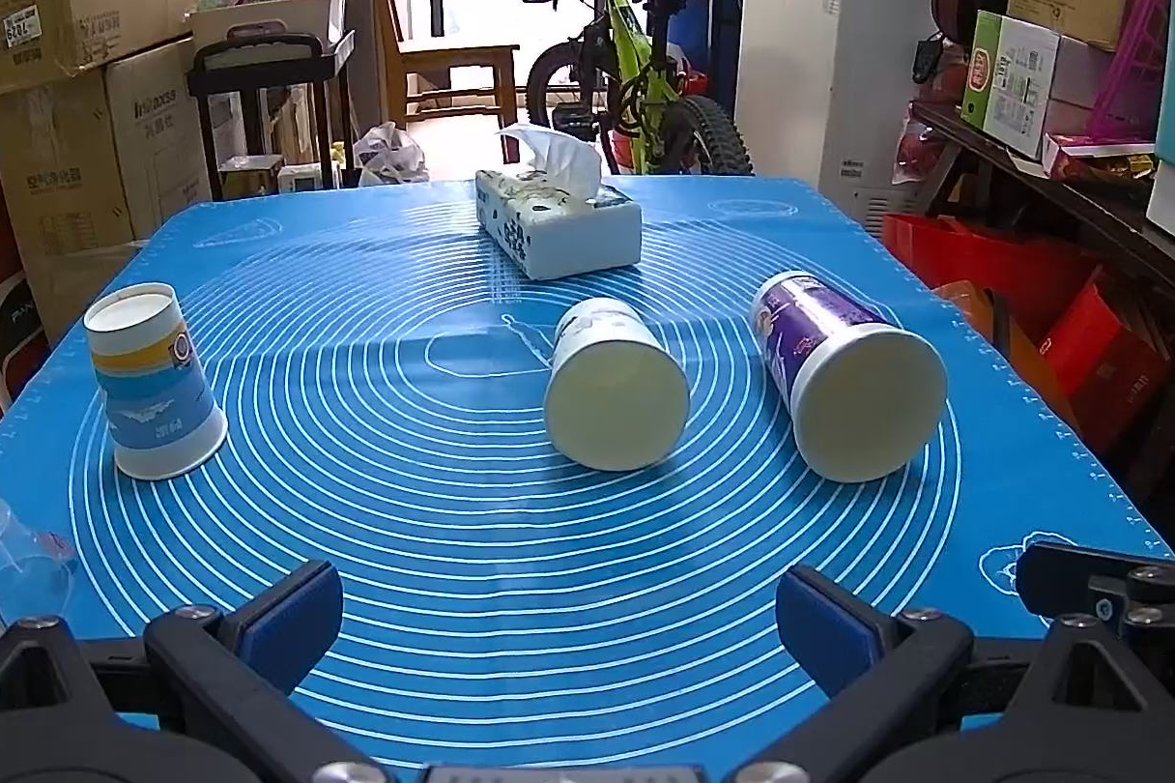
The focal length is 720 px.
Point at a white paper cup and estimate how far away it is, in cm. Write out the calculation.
Pixel: (616, 391)
Edges: (550, 375), (690, 399)
Apparent span = sqrt((690 - 550)**2 + (399 - 375)**2) = 142 px
Actual span ~ 6.4 cm
Distance = focal length * actual span / apparent span = 720 * 6.4 / 142 = 32.5 cm
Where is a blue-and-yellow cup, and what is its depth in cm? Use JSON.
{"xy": [155, 387], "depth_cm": 30.9}
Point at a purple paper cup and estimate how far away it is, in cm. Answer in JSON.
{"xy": [848, 382], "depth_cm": 30.5}
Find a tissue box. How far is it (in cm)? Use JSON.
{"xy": [558, 222], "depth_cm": 48.7}
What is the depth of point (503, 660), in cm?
25.2
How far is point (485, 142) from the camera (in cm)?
223.1
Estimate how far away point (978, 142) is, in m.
1.01
